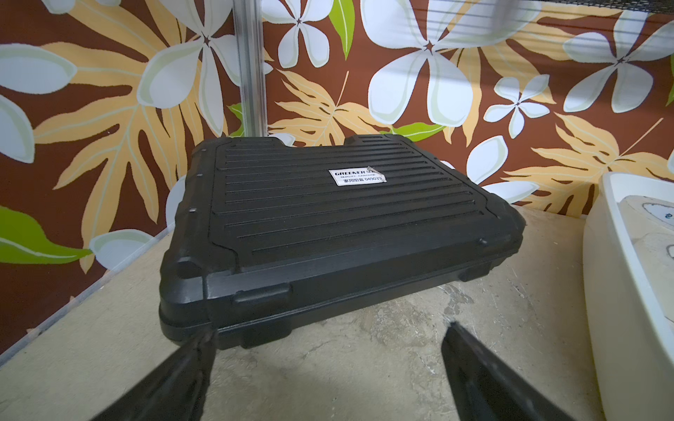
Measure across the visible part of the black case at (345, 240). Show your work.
Real span ≈ 33.3 cm
Edge pixels: (170, 244), (521, 237)
Span in pixels = √((521 − 170)² + (244 − 237)²) = 351 px
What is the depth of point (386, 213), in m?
0.24
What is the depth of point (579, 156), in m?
0.42
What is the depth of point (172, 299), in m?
0.15
